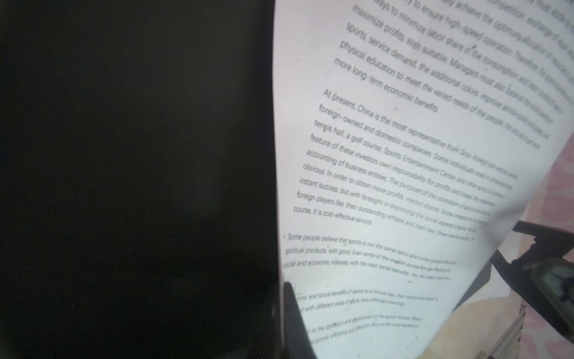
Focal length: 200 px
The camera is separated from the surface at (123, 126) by 6.2 centimetres.
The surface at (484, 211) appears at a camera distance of 13.8 centimetres.
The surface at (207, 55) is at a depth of 7.0 centimetres.
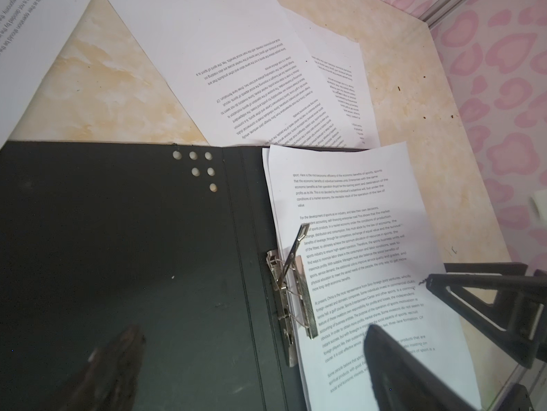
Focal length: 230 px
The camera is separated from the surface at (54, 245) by 14.3 centimetres.
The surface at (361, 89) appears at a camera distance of 39.1 centimetres.
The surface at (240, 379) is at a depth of 19.1 centimetres.
